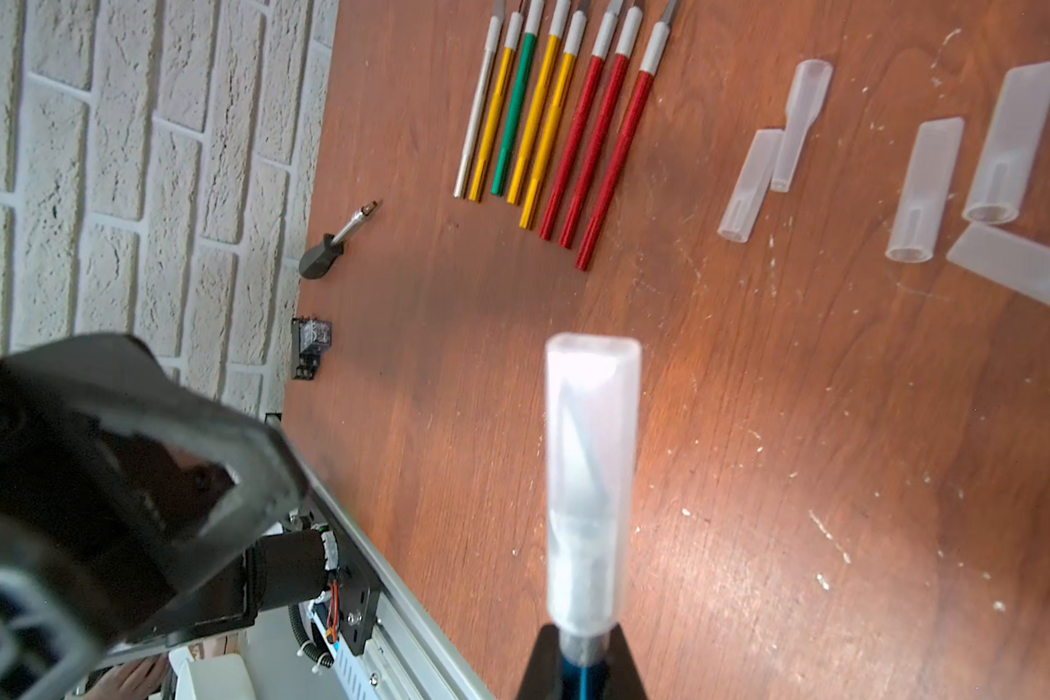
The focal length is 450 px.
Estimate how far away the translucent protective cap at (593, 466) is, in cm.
6.9
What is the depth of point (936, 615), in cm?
13.9
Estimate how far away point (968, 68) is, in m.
0.140
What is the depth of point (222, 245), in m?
0.567
